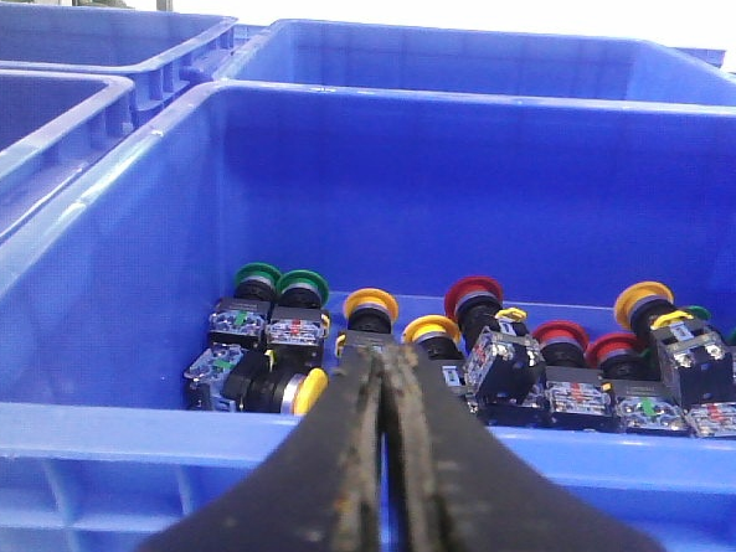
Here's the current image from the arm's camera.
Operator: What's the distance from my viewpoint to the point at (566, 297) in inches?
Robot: 18 inches
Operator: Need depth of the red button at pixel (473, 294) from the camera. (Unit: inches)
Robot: 15 inches
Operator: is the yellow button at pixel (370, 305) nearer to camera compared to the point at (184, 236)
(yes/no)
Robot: no
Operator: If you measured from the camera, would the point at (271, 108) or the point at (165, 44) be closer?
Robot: the point at (271, 108)
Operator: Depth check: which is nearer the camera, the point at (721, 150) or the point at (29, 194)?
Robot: the point at (29, 194)
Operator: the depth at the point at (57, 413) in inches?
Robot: 6 inches
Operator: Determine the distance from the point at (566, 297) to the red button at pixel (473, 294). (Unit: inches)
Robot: 5 inches
